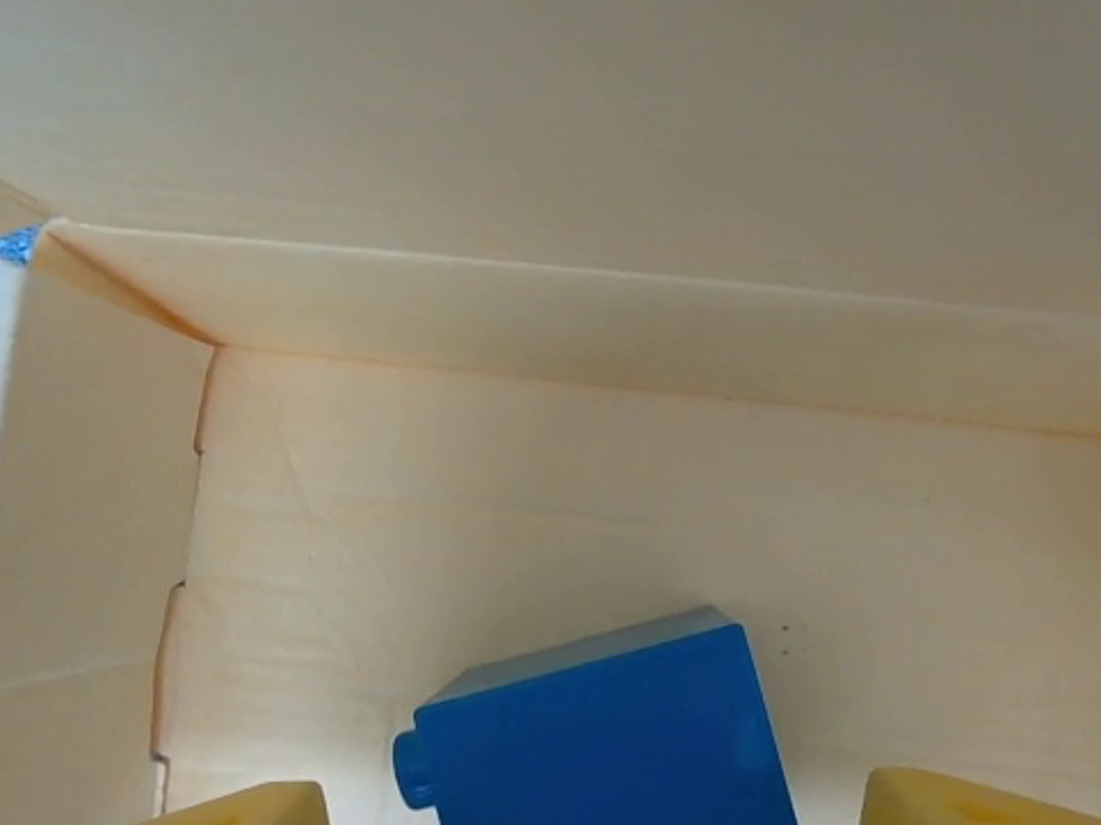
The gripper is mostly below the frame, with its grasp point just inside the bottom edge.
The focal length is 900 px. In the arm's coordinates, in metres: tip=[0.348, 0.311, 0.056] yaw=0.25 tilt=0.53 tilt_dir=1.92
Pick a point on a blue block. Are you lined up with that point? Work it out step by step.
Blue block: pixel (599, 775)
Where the gripper would land: (597, 808)
Offset right in the picture ≈ 0.000 m
Offset up in the picture ≈ 0.004 m
Picture right, in the arm's axes = (cos(yaw), sin(yaw)) = (cos(0.25), sin(0.25)) = (0.969, 0.247)
Picture up, in the arm's axes = (-sin(yaw), cos(yaw)) = (-0.247, 0.969)
Move = offset right × picture right + offset up × picture up = 0.000 × (0.969, 0.247) + 0.004 × (-0.247, 0.969) = (-0.001, 0.004) m
New position = tip + move = (0.348, 0.311) + (-0.001, 0.004) = (0.347, 0.315) m
Distance to move = √((-0.001)² + 0.004²) = 0.004 m
Lined up (within 0.02 m)? 0.004 < 0.02, so yes
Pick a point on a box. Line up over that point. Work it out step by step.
Box: pixel (499, 295)
Where the gripper would land: (597, 808)
Offset right in the picture ≈ -0.009 m
Offset up in the picture ≈ 0.057 m
Picture right, in the arm's axes = (cos(yaw), sin(yaw)) = (cos(0.25), sin(0.25)) = (0.969, 0.247)
Picture up, in the arm's axes = (-sin(yaw), cos(yaw)) = (-0.247, 0.969)
Move = offset right × picture right + offset up × picture up = -0.009 × (0.969, 0.247) + 0.057 × (-0.247, 0.969) = (-0.023, 0.053) m
New position = tip + move = (0.348, 0.311) + (-0.023, 0.053) = (0.325, 0.364) m
Distance to move = √((-0.023)² + 0.053²) = 0.058 m
Lined up before moving (within 0.02 m)? 0.058 ≥ 0.02, so no
